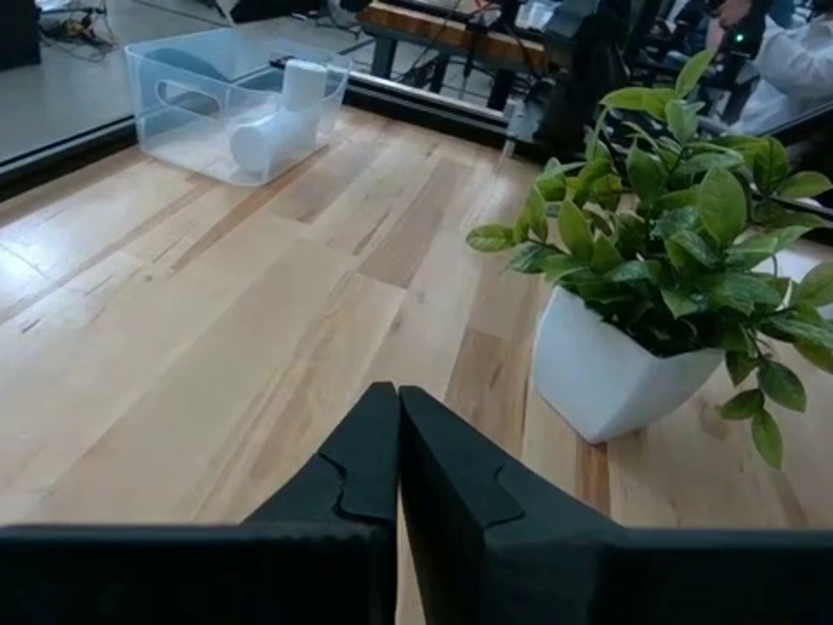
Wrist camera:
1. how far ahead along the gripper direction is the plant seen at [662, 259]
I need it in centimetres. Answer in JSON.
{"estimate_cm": 13.1}
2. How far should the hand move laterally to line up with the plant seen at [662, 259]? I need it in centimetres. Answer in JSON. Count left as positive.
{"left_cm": -11.9}
